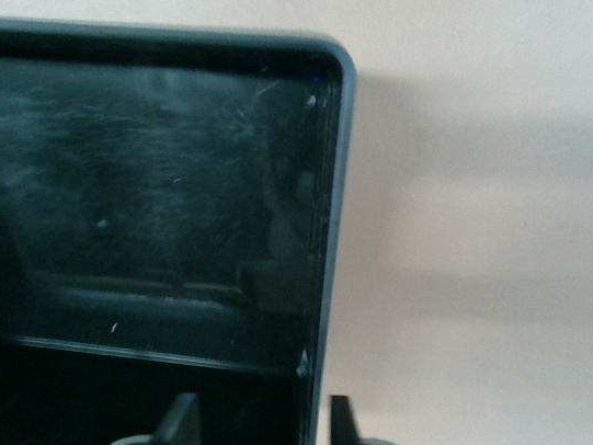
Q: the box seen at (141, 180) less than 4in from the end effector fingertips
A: Nope
